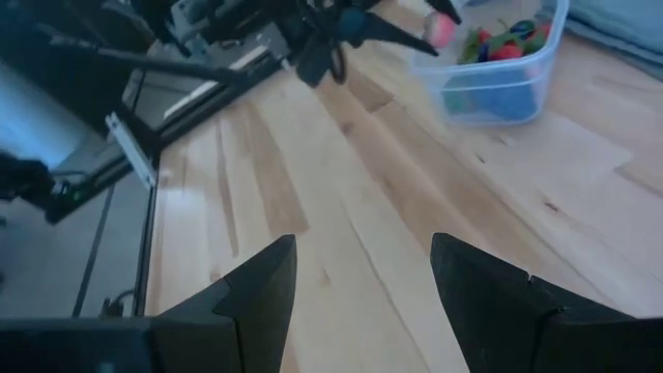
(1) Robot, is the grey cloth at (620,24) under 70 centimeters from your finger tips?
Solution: Yes
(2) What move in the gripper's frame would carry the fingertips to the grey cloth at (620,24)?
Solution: Right: 26.2 centimeters, up: 9.0 centimeters, forward: 25.9 centimeters
